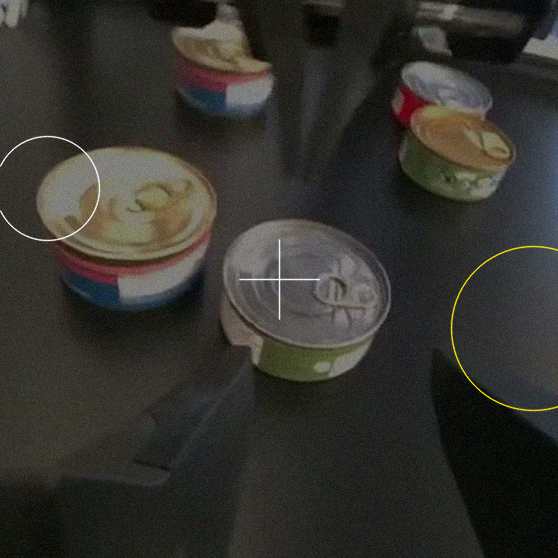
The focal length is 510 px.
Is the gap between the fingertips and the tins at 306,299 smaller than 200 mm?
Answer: Yes.
